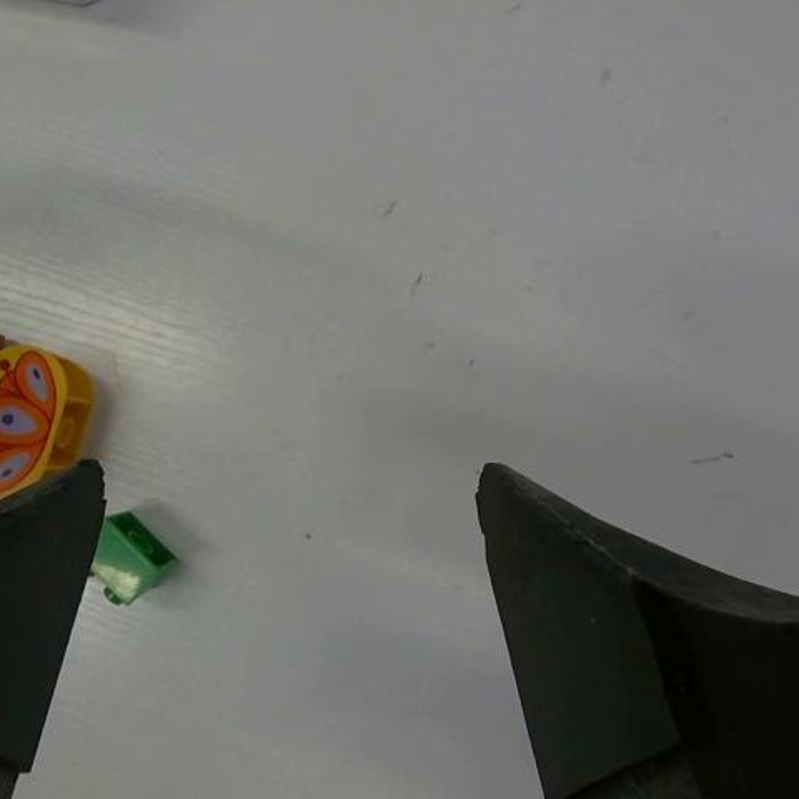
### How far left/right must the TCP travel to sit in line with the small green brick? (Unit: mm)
66 millimetres to the left

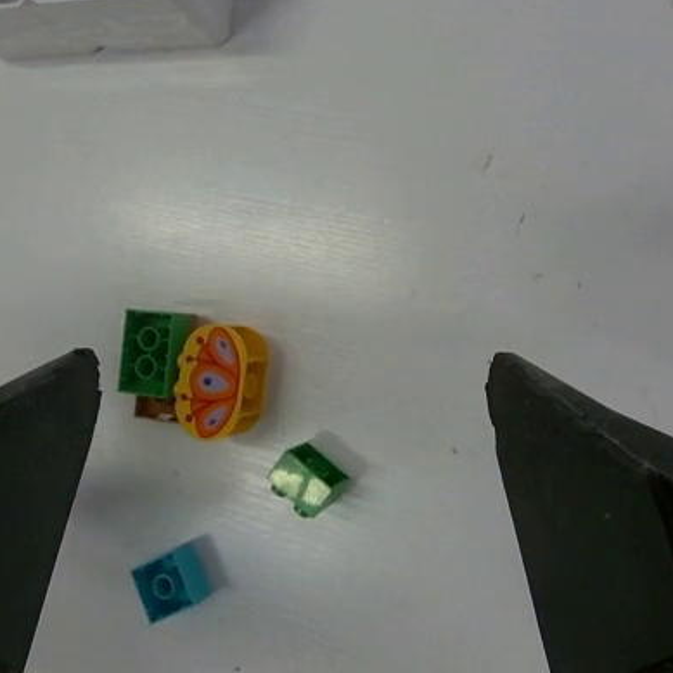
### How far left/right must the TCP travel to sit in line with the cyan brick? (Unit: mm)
72 millimetres to the left

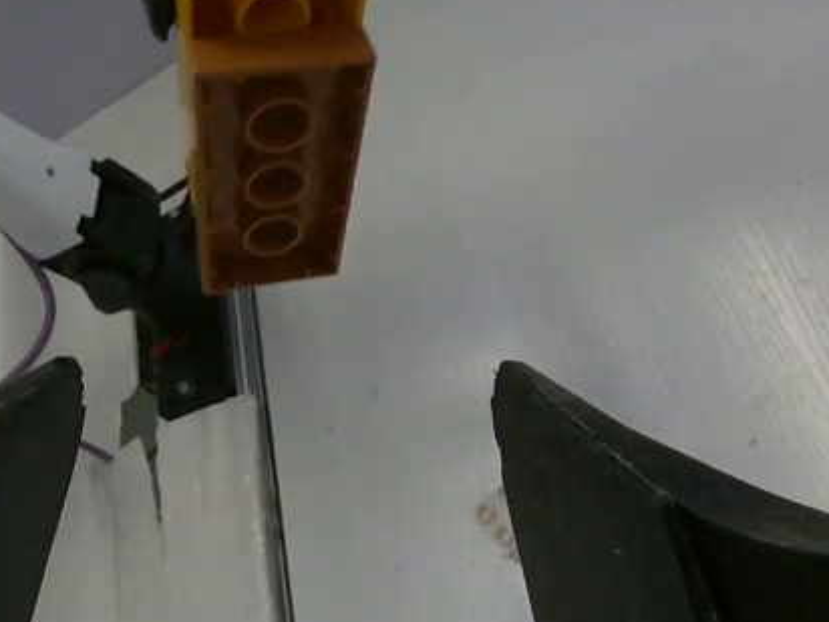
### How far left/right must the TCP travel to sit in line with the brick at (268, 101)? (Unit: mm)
3 millimetres to the left

